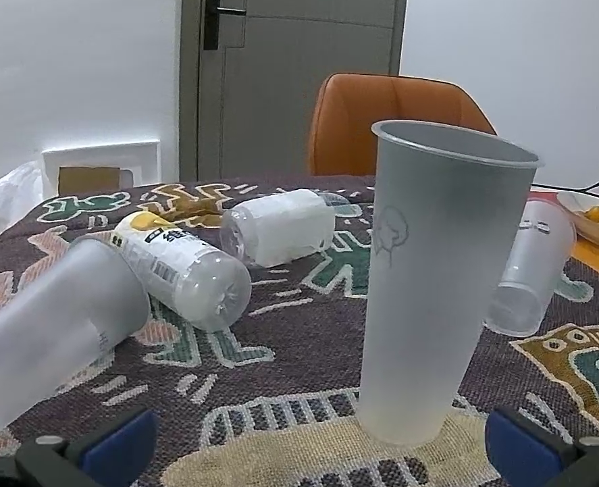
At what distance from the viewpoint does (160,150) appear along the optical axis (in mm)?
1814

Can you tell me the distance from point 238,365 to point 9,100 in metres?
1.70

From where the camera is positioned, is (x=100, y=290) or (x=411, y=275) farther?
(x=100, y=290)

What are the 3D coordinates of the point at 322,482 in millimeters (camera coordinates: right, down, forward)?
(12, 131, 254)

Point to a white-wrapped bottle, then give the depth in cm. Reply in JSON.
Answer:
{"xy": [281, 227], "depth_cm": 46.5}

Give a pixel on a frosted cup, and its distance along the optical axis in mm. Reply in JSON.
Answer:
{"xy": [48, 325], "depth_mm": 288}

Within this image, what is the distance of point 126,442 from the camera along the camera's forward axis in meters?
0.11

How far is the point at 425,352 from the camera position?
0.25 metres

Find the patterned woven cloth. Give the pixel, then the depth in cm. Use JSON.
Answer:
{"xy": [564, 380], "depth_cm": 33.5}

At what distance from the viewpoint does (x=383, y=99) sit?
40.87 inches

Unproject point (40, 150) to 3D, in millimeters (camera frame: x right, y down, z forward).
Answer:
(-959, -359, 1668)

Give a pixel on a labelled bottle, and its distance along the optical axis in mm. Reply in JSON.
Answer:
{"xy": [186, 271], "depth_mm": 364}

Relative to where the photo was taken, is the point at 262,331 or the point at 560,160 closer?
the point at 262,331

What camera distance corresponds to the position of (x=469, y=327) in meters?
0.25

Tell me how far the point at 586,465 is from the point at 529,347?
0.34m

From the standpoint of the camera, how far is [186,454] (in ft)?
0.87

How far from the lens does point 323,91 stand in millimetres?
982

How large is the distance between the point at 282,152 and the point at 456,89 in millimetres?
979

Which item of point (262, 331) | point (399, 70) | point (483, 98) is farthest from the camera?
point (399, 70)

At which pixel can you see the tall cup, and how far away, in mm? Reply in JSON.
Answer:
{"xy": [439, 277], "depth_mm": 227}

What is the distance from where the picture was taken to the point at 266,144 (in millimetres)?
1935

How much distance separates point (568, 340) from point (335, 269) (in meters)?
0.23
